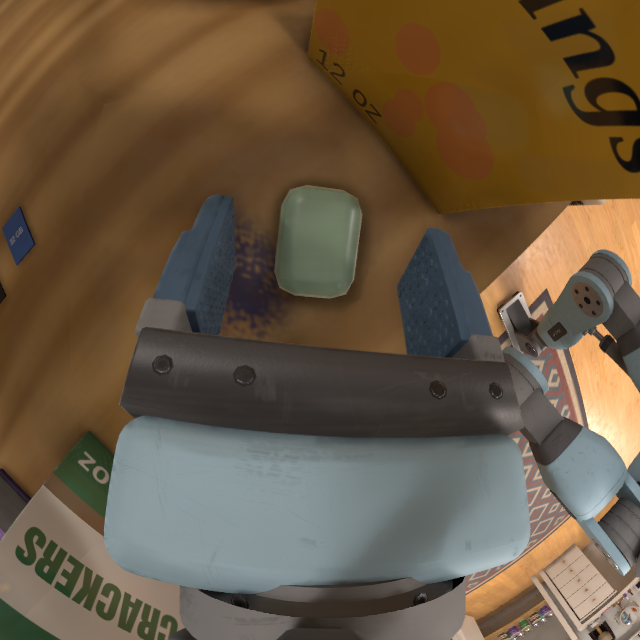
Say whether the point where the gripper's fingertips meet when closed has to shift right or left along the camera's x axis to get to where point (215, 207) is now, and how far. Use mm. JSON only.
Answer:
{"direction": "left", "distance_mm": 38}

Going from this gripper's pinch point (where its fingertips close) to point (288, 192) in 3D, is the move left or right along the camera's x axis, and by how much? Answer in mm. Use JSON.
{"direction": "left", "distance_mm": 19}

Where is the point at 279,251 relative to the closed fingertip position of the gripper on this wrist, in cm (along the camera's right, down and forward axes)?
(-2.2, -0.2, 2.1)

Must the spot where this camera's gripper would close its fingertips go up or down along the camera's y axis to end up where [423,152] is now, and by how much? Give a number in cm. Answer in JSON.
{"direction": "up", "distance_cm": 4.8}

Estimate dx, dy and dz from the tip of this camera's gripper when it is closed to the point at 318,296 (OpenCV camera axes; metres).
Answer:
(-0.003, 0.019, 0.030)

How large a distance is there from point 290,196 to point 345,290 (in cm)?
5.2

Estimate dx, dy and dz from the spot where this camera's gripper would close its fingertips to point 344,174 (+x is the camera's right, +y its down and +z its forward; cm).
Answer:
(1.1, -4.7, 3.1)

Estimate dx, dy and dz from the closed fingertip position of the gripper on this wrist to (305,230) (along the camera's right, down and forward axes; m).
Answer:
(-0.009, -0.010, 0.013)

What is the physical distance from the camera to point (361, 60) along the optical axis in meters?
0.11

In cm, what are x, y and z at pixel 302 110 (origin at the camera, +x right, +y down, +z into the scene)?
(-0.9, -11.4, 14.7)

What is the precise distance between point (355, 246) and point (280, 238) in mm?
36

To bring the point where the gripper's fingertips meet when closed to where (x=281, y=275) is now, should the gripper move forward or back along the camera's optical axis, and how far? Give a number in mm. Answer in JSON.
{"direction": "forward", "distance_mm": 20}

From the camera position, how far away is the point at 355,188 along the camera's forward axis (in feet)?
0.53

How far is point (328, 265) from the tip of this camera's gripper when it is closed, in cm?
1.9

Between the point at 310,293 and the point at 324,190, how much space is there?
0.05m

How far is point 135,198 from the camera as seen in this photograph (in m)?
0.15

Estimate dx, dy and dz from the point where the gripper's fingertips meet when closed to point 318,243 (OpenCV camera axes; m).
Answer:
(-0.003, -0.004, 0.015)

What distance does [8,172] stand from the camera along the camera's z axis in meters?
0.13

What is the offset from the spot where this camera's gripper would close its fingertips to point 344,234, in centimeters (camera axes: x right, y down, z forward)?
(0.9, -0.9, 1.6)

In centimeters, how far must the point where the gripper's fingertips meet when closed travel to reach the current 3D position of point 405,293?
4.0
